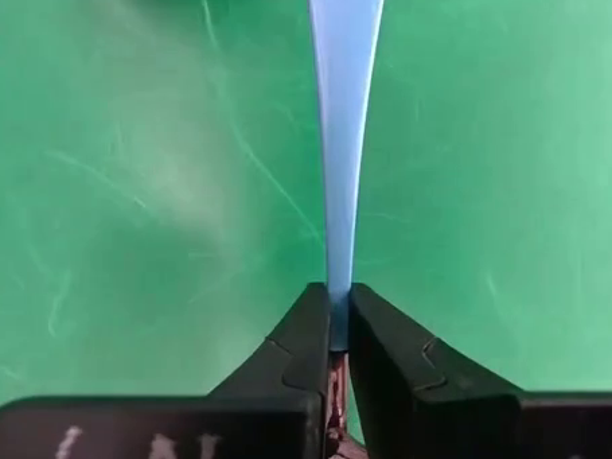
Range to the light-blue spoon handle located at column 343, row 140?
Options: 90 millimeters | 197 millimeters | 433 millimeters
90 millimeters
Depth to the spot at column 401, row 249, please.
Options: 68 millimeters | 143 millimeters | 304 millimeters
143 millimeters
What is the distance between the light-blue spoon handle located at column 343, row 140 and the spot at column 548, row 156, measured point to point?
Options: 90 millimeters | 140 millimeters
90 millimeters
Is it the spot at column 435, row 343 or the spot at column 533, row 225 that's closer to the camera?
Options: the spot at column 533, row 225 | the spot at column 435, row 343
the spot at column 435, row 343
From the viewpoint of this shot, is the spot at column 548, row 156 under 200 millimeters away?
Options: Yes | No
Yes
